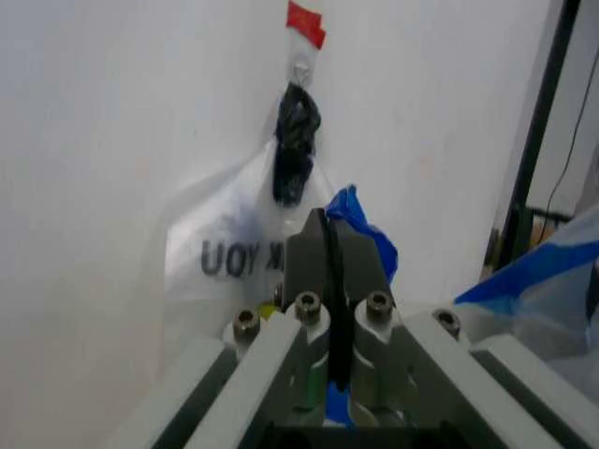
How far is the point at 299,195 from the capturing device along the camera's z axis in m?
0.427

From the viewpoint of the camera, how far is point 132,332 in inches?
15.29

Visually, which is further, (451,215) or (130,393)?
(451,215)

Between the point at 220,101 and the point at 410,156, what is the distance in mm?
329

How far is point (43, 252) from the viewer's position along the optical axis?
1.093ft

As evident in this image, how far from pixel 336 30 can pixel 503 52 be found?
36.7 cm

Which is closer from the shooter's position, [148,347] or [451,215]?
[148,347]

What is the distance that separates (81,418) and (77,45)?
0.332 meters

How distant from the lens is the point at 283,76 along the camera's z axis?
16.10 inches

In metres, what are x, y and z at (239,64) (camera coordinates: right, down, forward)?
(-0.074, -0.156, 0.383)

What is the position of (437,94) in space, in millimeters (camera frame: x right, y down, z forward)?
(243, -175, 527)

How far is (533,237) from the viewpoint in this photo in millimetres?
940

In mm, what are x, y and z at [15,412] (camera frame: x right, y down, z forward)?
(-326, 159, 352)

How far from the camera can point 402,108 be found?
502 mm

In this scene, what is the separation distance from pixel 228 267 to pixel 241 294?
1.32 inches

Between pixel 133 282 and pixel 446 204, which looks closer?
pixel 133 282

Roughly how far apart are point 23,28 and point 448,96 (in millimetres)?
588

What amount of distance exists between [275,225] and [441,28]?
37.4 cm

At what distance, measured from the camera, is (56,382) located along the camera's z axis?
0.363 metres

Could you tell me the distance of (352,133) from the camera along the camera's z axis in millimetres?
471

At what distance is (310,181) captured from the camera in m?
0.430
